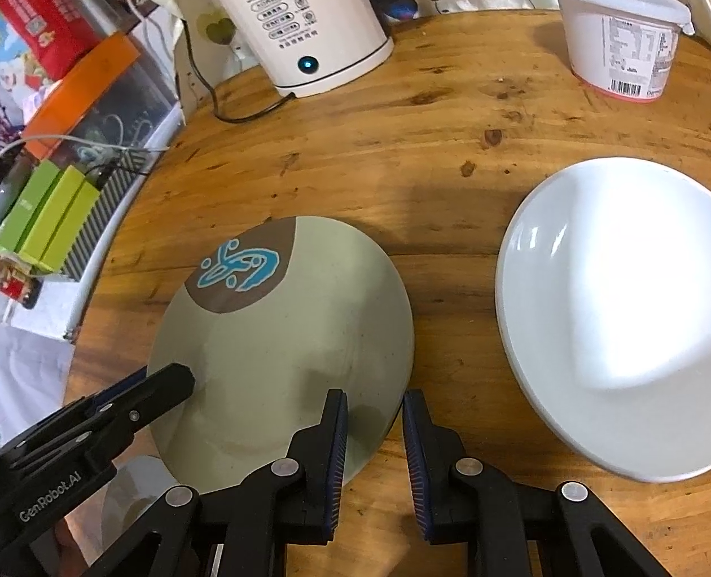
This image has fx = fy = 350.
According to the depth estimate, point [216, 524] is 2 inches from the camera.
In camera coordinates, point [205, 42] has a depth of 17 inches.
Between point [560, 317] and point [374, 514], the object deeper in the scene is point [374, 514].
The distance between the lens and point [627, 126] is 7 inches.
